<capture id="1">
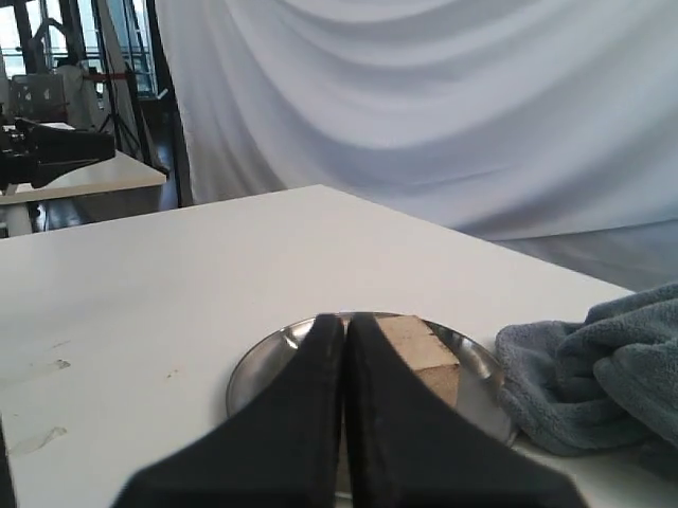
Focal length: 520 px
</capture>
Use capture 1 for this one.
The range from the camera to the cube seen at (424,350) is 0.419 meters.
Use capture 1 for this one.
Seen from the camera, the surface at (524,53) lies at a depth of 1.234 meters.
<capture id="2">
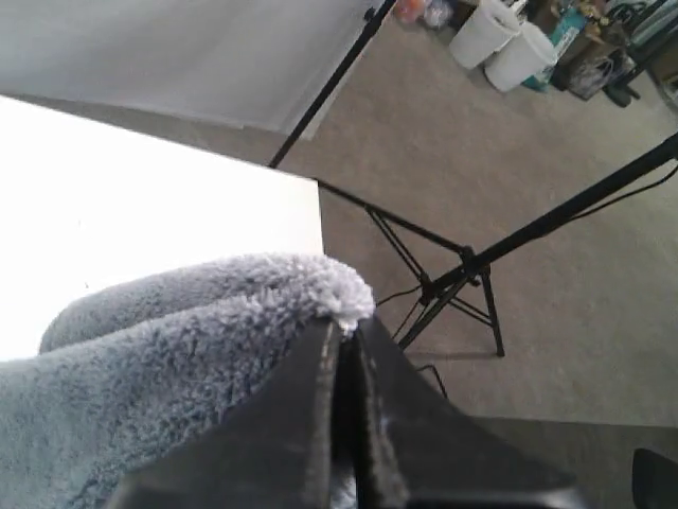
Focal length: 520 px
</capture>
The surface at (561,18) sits 2.489 meters from the camera.
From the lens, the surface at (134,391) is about 0.119 meters away.
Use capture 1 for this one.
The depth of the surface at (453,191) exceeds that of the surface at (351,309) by 0.854 meters.
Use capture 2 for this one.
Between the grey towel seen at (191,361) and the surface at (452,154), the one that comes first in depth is the grey towel seen at (191,361).
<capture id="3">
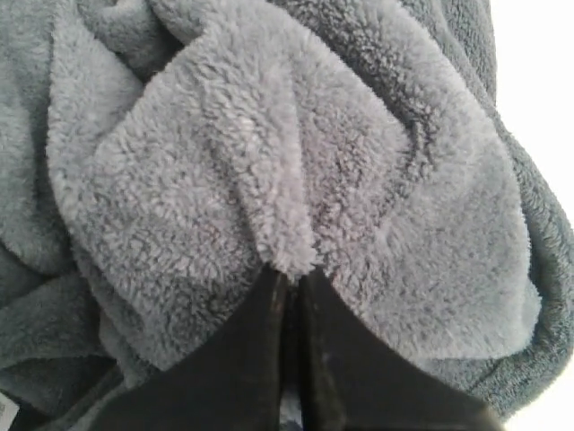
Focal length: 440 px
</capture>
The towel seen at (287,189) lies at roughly 0.119 meters from the camera.
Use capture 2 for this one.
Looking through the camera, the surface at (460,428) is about 0.070 meters away.
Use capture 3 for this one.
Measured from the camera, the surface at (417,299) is 0.129 meters away.
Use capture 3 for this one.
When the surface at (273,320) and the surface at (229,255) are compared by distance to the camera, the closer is the surface at (273,320).
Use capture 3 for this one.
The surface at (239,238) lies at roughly 0.122 meters from the camera.
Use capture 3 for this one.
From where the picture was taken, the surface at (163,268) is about 0.126 meters away.
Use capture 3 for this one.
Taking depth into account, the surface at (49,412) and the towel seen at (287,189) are 0.154 meters apart.
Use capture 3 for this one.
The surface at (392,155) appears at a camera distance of 0.128 meters.
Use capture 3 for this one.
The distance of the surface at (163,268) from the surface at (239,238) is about 0.024 meters.
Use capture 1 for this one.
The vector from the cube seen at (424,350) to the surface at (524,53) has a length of 1.032 meters.
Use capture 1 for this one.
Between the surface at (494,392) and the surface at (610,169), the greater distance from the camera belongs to the surface at (610,169).
